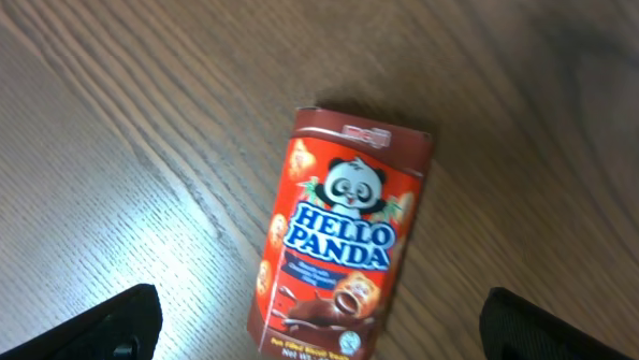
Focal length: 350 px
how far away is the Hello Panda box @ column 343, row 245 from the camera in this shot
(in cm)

Depth: 19.0 centimeters.

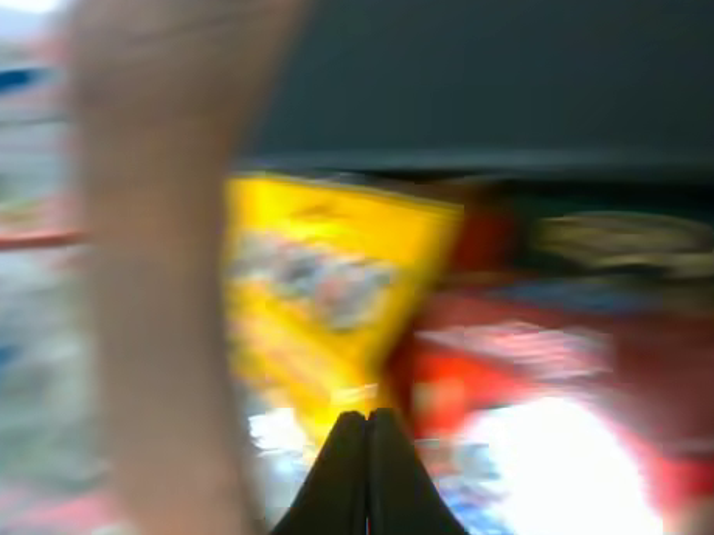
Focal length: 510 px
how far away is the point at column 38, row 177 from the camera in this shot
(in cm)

Depth: 99.2 centimeters.

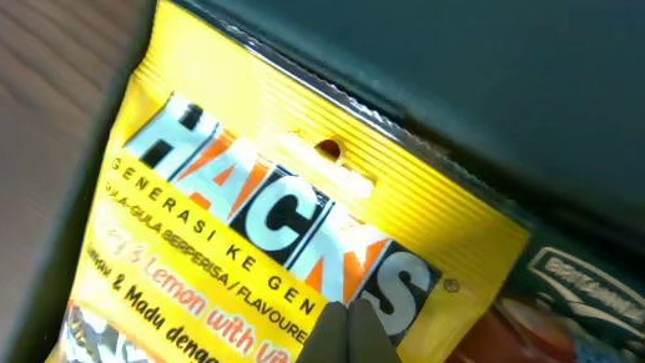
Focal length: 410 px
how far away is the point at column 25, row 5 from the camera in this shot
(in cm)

Depth: 21.0 centimeters.

